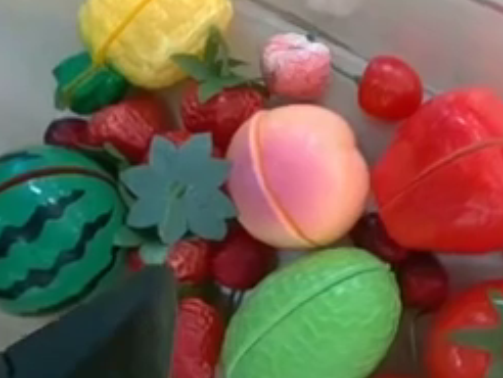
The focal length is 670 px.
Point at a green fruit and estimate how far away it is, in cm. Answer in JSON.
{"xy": [311, 327], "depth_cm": 22.5}
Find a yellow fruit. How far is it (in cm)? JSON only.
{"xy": [152, 11], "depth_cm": 24.5}
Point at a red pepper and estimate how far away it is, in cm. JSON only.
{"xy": [461, 172], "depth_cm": 22.0}
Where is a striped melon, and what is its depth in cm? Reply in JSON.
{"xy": [33, 231], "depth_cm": 22.2}
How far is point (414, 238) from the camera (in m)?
0.233
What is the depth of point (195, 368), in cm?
23.6
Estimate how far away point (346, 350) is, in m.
0.225
